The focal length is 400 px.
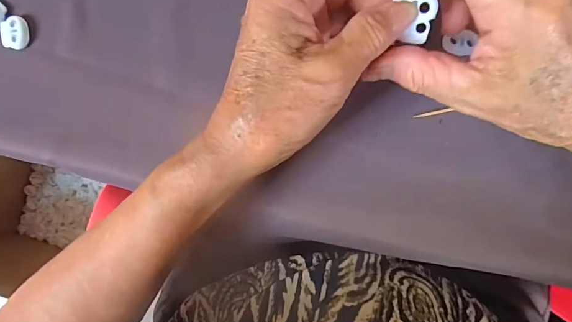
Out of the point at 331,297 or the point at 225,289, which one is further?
the point at 225,289

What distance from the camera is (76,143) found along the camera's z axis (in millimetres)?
275

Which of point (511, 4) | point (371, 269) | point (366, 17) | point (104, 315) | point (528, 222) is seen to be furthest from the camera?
point (371, 269)

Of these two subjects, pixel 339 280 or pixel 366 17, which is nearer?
pixel 366 17

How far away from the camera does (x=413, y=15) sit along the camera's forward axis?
0.652ft

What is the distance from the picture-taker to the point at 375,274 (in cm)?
28.0

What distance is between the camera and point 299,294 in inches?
10.69

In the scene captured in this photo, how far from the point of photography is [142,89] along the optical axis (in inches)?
10.78

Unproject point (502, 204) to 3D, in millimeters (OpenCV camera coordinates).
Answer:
(137, 28, 255)

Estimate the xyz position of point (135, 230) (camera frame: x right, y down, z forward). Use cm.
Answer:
(-7.9, 3.7, 20.5)

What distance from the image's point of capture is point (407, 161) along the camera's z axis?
0.864 ft

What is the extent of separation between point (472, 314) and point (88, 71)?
0.32m

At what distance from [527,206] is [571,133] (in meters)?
0.08

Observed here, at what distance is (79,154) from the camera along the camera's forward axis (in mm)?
274

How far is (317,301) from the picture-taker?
10.46 inches

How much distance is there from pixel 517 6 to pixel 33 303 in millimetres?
277

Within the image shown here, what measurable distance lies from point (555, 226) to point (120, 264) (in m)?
0.26

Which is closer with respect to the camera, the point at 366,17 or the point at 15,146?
the point at 366,17

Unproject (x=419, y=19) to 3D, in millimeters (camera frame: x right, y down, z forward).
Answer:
(67, -71, 203)

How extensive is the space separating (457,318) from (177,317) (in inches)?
7.99

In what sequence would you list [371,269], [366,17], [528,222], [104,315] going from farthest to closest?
[371,269]
[528,222]
[104,315]
[366,17]

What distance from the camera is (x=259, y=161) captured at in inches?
7.35
